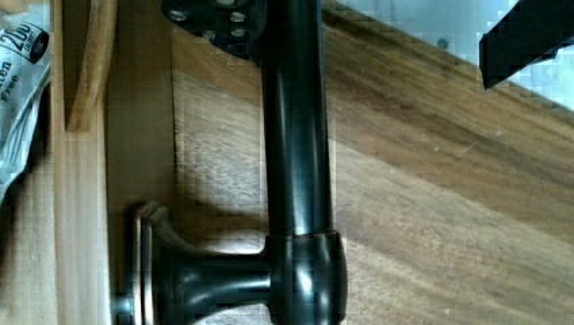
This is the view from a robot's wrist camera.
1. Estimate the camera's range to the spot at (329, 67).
~20.8 cm
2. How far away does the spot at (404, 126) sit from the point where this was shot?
~21.1 cm
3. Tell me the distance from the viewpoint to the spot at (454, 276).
~20.9 cm
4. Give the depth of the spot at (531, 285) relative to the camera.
~21.3 cm
